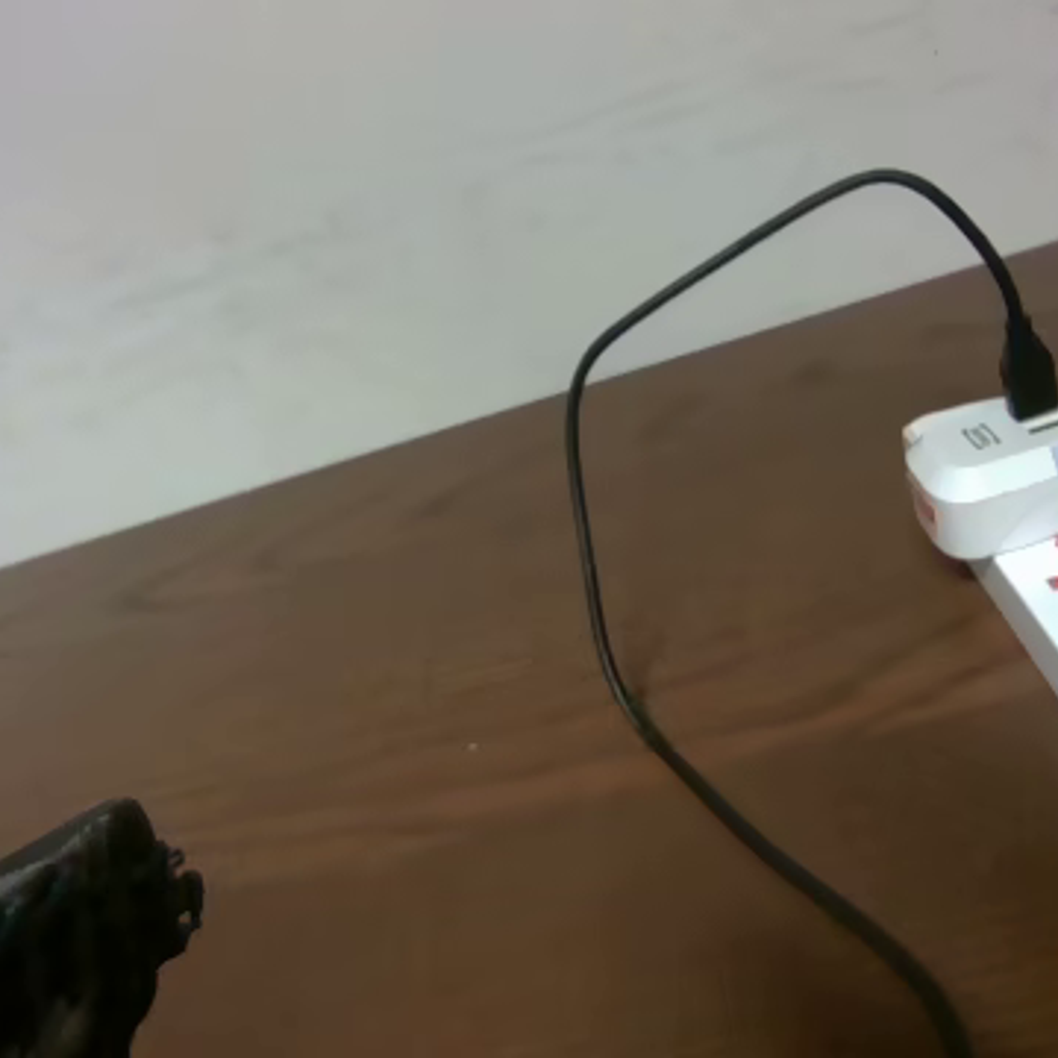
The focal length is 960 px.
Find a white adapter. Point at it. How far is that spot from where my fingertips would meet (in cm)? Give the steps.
Where the fingertips would meet: pixel (615, 874), depth ≈ 9.5 cm
White adapter: pixel (1009, 480), depth ≈ 31.6 cm
Forward = object depth - fingertip depth = 31.6 - 9.5 = 22.1 cm
Right of the fingertips ≈ 13.0 cm
Down from the fingertips ≈ -4.9 cm
Distance = √(forward² + right² + down²) = √(22.1² + 13.0² + (-4.9)²) = 26.1 cm
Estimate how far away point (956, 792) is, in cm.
28.0
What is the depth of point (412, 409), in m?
0.617
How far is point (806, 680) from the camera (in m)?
0.337
